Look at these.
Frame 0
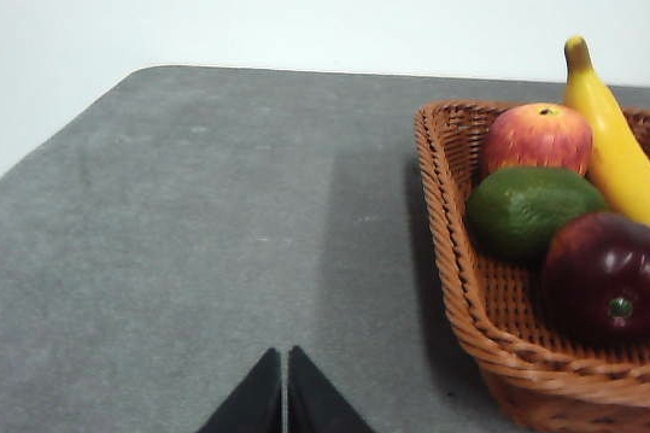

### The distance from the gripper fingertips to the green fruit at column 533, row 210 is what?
It's 23.6 centimeters.

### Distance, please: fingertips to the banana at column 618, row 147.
Estimated at 33.8 centimeters.

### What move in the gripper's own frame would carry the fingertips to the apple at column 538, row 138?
Should be 16.2 centimeters to the right, 0.4 centimeters up and 24.9 centimeters forward.

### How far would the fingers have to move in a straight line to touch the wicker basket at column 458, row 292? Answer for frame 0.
Estimated at 13.6 centimeters.

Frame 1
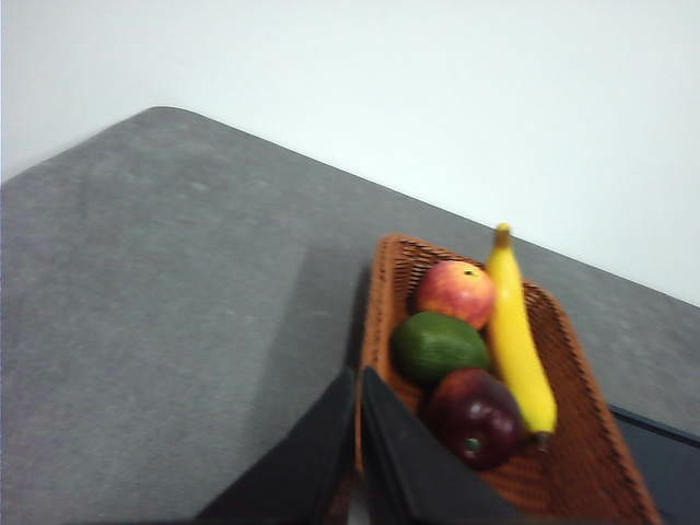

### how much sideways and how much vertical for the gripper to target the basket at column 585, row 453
Approximately 16.1 centimeters to the right and 18.1 centimeters down.

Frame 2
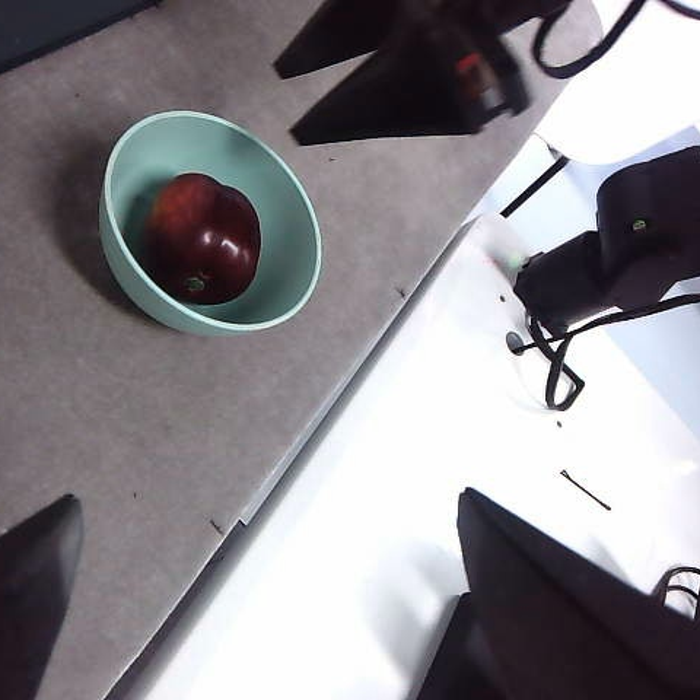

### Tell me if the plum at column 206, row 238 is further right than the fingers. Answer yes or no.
no

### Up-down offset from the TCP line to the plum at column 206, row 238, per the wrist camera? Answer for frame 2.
1.0 centimeters up in the wrist view.

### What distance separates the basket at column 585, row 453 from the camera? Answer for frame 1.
Estimated at 35.7 centimeters.

